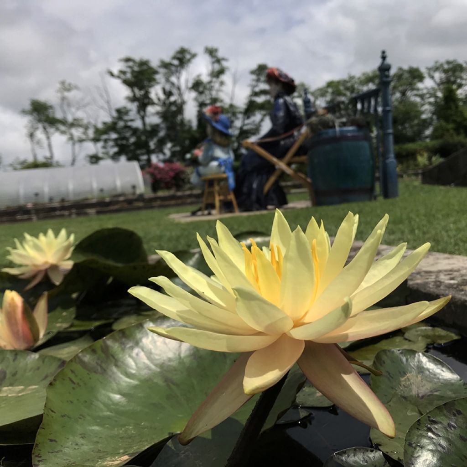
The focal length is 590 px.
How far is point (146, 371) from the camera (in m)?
0.272
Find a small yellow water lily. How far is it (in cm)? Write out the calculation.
Location: (288, 313)
Edges: (150, 329), (447, 298)
Size in pixels = √((447 − 150)² + (329 − 298)²) = 299 px
Actual size ≈ 12.4 cm
Distance from the camera = focal length × actual size / size in pixels = 590 × 12.4 / 299 = 24.5 cm
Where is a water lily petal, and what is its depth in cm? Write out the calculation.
Location: (215, 339)
Edges: (147, 328), (275, 339)
Size in pixels = √((275 − 147)² + (339 − 328)²) = 128 px
Actual size ≈ 5.3 cm
Distance from the camera = focal length × actual size / size in pixels = 590 × 5.3 / 128 = 24.4 cm
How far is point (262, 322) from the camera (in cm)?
24.2
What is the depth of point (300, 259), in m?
0.243
